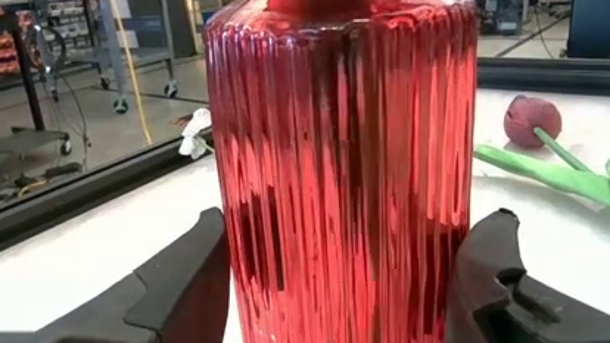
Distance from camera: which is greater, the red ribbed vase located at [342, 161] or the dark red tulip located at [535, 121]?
the dark red tulip
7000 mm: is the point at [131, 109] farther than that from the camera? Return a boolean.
false
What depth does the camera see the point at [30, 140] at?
approximately 2837 mm
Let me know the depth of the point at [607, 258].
approximately 201 mm
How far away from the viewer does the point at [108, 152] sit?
approximately 2859 mm
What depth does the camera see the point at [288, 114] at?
approximately 75 mm
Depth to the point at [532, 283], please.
approximately 74 mm
